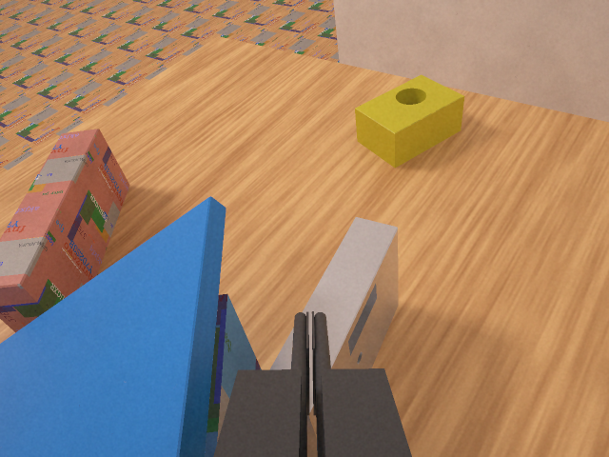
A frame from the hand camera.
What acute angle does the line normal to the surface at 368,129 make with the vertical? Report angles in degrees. roughly 90 degrees
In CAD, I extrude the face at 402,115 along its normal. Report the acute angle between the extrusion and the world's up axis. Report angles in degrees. roughly 0 degrees
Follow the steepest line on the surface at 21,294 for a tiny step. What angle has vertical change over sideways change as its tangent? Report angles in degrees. roughly 90 degrees
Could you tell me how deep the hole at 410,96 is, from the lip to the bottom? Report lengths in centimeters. roughly 1.2 centimetres
